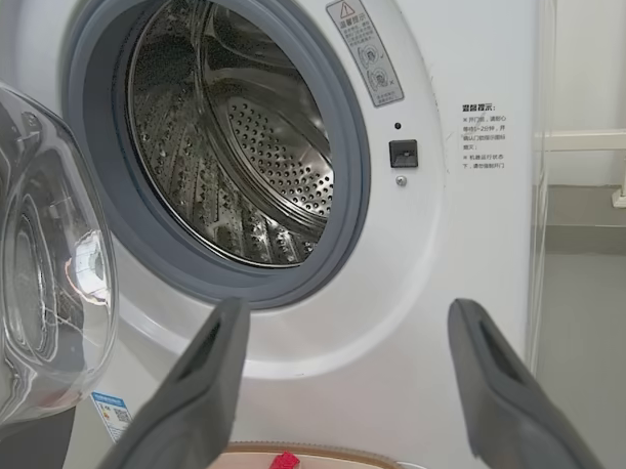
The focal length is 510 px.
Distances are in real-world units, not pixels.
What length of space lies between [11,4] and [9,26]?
0.023m

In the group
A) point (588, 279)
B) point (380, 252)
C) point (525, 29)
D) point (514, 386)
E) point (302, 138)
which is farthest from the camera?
point (588, 279)

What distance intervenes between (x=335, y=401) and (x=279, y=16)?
375mm

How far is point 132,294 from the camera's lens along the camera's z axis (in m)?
0.615

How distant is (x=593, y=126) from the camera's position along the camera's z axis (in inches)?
47.59

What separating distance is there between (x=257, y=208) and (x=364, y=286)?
432 millimetres

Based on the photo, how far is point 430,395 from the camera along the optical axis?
0.474 metres

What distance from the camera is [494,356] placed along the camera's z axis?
9.0 cm

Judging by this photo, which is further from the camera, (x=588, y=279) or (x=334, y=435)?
(x=588, y=279)

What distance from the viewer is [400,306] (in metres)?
0.457

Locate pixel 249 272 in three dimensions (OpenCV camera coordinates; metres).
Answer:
(-0.077, 0.047, 0.609)

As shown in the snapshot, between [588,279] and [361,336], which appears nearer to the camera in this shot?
[361,336]

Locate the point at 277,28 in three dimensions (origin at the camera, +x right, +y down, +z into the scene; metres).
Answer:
(-0.028, -0.161, 0.408)

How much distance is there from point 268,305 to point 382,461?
0.211 meters

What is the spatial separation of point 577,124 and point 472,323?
132.1cm

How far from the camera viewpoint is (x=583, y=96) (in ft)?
3.929

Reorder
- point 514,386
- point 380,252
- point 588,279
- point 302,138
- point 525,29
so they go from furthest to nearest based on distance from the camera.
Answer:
point 588,279, point 302,138, point 380,252, point 525,29, point 514,386

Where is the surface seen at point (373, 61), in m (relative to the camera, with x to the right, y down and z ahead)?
(0.046, -0.130, 0.390)

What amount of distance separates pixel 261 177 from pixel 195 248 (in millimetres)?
292

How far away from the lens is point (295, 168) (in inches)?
34.12

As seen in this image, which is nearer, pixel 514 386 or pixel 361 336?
pixel 514 386

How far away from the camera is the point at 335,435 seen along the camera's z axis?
55.4cm

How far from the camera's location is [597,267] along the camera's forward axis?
1.109m
